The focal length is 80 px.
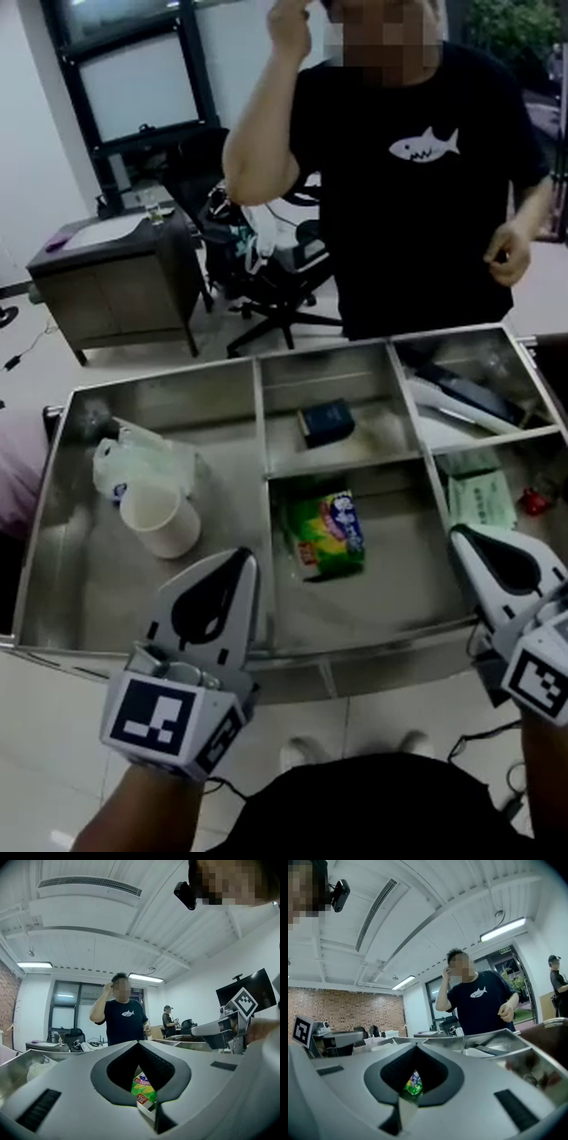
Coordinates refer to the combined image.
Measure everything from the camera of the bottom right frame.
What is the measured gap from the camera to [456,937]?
1.910 m

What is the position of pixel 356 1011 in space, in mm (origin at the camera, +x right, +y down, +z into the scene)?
(-2695, 453, 2505)

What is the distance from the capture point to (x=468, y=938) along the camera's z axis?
2.007 meters

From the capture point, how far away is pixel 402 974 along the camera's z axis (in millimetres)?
3088

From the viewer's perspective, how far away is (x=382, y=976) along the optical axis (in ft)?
9.239

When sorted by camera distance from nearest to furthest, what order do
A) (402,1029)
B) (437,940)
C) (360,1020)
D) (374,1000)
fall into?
(437,940), (360,1020), (374,1000), (402,1029)

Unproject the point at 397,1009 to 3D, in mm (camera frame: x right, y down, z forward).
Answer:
(-1531, 500, 3953)

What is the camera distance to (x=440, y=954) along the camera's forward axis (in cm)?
247.2

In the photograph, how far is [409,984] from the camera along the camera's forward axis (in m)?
3.758

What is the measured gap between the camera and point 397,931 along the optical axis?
110.2 cm

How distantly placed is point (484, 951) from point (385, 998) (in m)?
4.337

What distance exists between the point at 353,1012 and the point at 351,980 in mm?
1249

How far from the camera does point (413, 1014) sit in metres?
3.645

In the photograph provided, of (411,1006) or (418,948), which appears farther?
(411,1006)

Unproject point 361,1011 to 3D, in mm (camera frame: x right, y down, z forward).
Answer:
(-2571, 463, 2656)

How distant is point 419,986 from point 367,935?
268.6 centimetres

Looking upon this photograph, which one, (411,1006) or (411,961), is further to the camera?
(411,1006)

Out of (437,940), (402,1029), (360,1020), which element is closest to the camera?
(437,940)

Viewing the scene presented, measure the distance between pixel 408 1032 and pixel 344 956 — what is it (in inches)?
150.06

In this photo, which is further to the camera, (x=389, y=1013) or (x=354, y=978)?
(x=389, y=1013)

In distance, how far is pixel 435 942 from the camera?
1.987m

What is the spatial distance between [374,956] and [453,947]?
217.4 centimetres

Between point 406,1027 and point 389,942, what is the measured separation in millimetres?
3583
